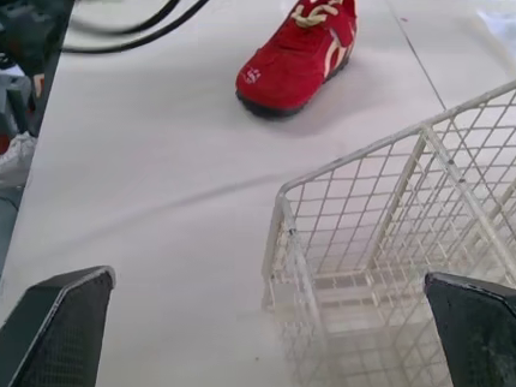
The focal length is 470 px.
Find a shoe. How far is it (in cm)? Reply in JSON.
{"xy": [310, 48], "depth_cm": 42.1}
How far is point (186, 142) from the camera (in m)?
0.396
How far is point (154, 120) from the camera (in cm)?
41.3
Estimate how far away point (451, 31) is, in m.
0.528
